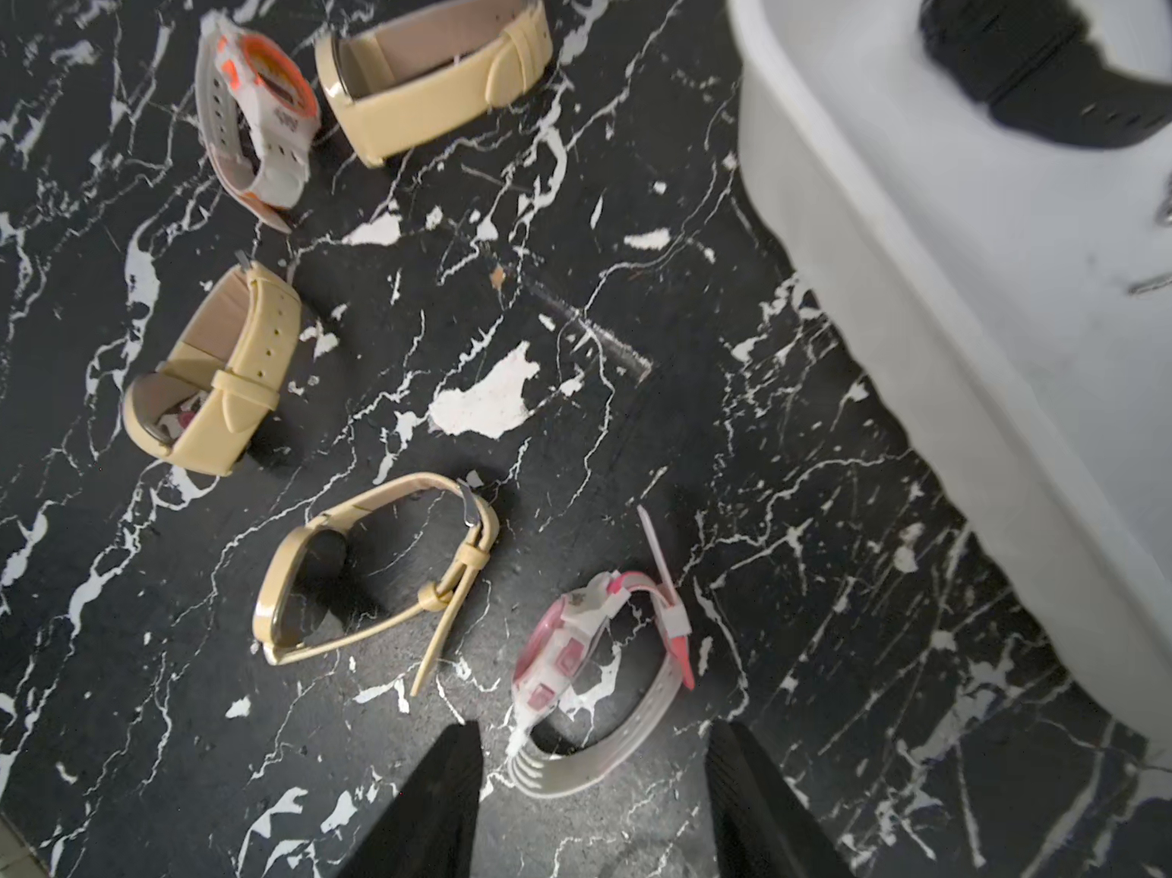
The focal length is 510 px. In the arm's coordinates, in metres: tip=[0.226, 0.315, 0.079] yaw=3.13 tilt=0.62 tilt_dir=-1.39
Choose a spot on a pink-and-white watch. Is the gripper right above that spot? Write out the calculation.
Pink-and-white watch: at (582, 651)
Going straight down, the gripper lands at: (630, 660)
Error right in the picture ≈ -0.010 m
Error up in the picture ≈ 0.008 m
Picture right, in the arm's axes = (cos(yaw), sin(yaw)) = (cos(3.13), sin(3.13)) = (-1.000, 0.012)
Picture up, in the arm's axes = (-sin(yaw), cos(yaw)) = (-0.012, -1.000)
Move = error right * picture right + error up * picture up = -0.010 * (-1.000, 0.012) + 0.008 * (-0.012, -1.000) = (0.010, -0.008) m
Goal = tip + move = (0.226, 0.315) + (0.010, -0.008) = (0.236, 0.307) m
Distance to move = sqrt(0.010^2 + (-0.008)^2) = 0.013 m
Lined up (within 0.02 m)? 0.013 < 0.02, so yes
